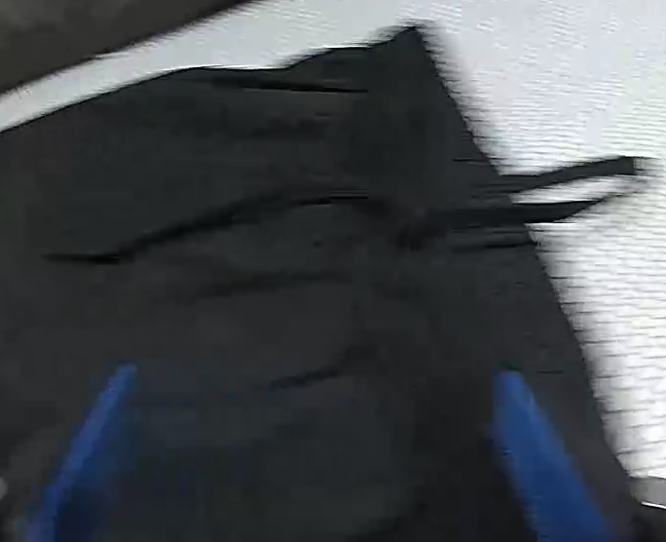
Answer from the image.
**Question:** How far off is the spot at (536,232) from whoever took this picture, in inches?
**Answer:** Close to 10.0in.

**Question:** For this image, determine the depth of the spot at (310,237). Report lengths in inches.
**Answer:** The spot at (310,237) sits about 10.7in away.

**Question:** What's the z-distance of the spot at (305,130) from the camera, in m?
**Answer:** Estimated at 0.314m.

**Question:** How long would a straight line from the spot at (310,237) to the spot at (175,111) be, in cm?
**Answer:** Around 17.3cm.

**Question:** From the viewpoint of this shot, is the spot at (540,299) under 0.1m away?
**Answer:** no

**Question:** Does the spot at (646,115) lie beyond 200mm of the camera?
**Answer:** yes

